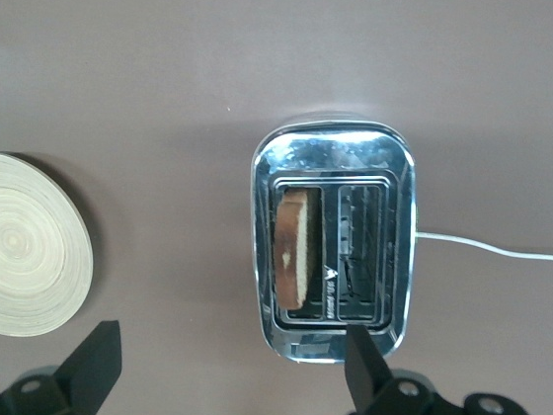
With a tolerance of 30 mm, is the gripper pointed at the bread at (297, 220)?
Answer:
No.
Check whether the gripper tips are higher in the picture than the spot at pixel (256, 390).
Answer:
Yes.
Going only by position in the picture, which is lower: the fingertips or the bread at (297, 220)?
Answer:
The fingertips.
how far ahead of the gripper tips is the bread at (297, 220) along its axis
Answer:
About 16.3 cm.
